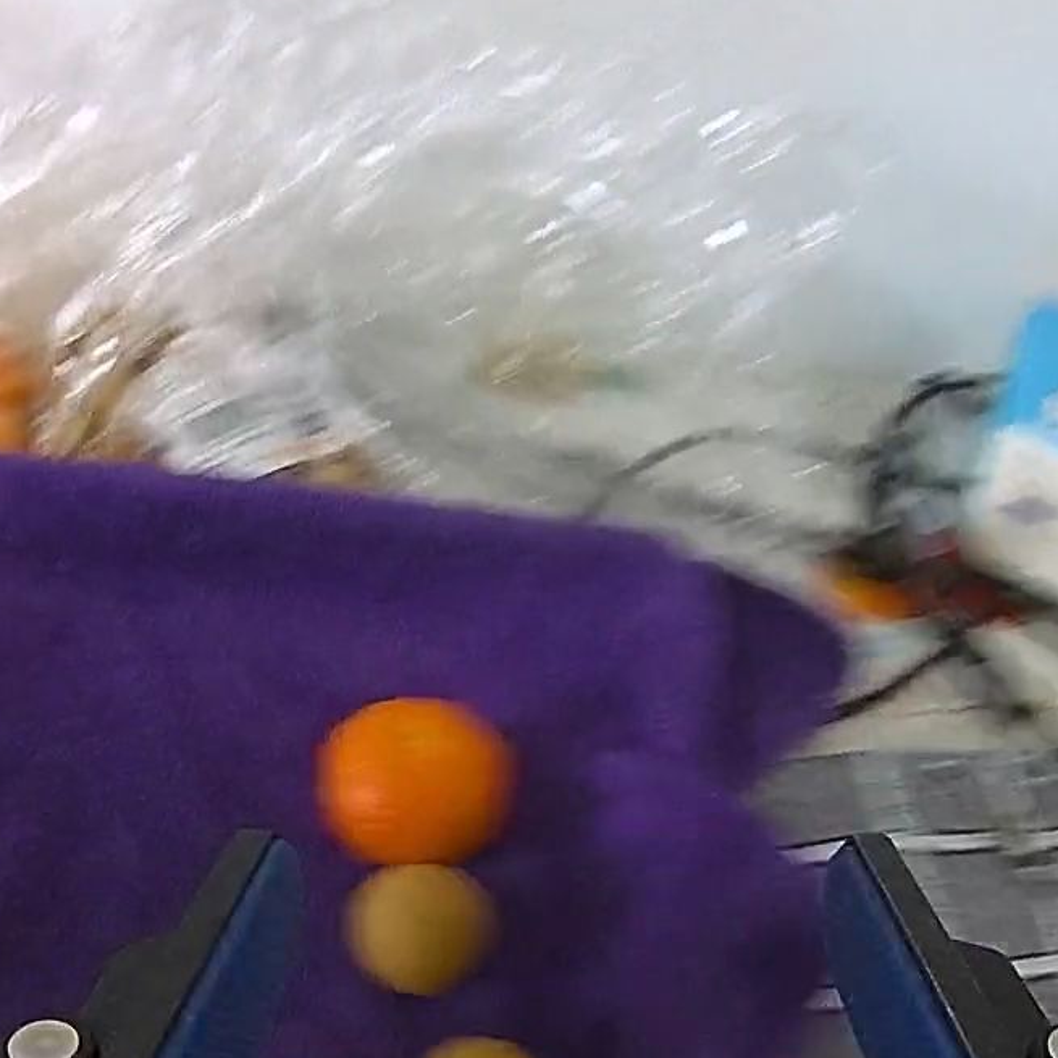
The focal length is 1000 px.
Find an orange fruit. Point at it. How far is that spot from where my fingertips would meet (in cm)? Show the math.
Where the fingertips would meet: pixel (570, 869), depth ≈ 12.9 cm
Orange fruit: pixel (412, 774), depth ≈ 21.0 cm
Forward = object depth - fingertip depth = 21.0 - 12.9 = 8.1 cm
Right of the fingertips ≈ -3.3 cm
Down from the fingertips ≈ 0.2 cm
Straight-line distance = sqrt(forward^2 + right^2 + down^2) = sqrt(8.1^2 + (-3.3)^2 + 0.2^2) = 8.7 cm
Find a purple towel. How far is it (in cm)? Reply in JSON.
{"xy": [8, 693], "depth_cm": 24.0}
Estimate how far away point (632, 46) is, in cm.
33.6
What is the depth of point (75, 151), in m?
0.297
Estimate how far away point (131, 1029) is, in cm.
7.3
